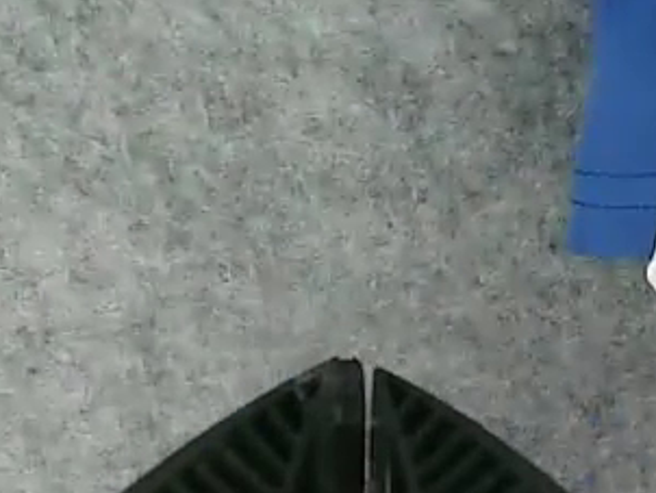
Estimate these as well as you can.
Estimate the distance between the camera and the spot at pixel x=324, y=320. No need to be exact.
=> 9 inches
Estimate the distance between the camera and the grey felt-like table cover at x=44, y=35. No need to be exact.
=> 9 inches
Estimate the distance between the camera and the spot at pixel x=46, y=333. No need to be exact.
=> 10 inches
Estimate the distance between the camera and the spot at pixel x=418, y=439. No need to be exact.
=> 5 inches
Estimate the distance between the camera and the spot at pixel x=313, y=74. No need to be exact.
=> 9 inches
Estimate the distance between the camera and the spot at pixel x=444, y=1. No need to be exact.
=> 8 inches
